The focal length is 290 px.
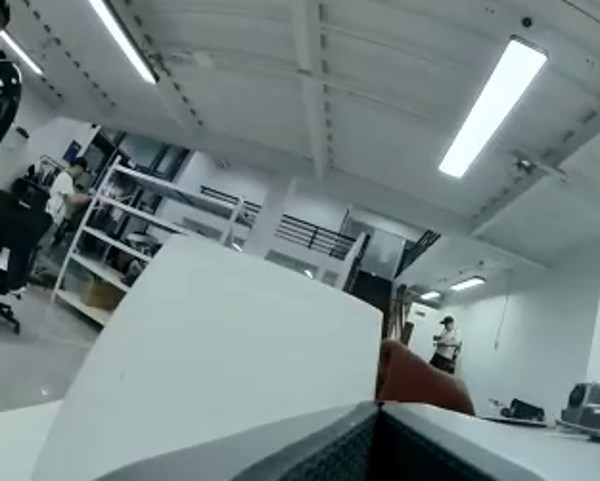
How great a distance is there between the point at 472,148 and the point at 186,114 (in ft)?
11.833

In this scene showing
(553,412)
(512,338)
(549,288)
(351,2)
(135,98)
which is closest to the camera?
(351,2)

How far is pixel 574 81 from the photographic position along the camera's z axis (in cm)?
115.5

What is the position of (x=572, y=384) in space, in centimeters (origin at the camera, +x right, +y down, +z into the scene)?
(256.3, 141.0, 179.1)

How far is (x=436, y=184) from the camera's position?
2.955 meters

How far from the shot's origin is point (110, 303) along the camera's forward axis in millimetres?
3485

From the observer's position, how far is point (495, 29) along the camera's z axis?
1.230 metres

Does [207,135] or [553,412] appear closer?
[553,412]

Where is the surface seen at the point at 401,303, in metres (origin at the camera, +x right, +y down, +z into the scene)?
(1.798, 1.144, 4.869)

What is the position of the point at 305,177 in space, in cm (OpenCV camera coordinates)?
(5.9, -80.5, 368.5)

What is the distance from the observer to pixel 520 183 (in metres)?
2.136

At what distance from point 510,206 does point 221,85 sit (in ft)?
10.730

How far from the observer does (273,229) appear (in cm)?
359.0

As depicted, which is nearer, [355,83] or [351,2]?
[351,2]

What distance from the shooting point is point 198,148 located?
13.953 feet

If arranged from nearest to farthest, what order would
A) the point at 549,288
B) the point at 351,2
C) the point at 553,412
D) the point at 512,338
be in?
the point at 351,2
the point at 553,412
the point at 549,288
the point at 512,338

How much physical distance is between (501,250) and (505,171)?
1475mm

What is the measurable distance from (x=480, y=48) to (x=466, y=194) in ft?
5.725

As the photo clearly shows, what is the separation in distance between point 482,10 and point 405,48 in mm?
591

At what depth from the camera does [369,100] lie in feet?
7.666

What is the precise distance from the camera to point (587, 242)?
7.358 feet

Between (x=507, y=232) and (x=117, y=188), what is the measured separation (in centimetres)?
507.3

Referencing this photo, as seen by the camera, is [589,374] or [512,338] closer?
[589,374]
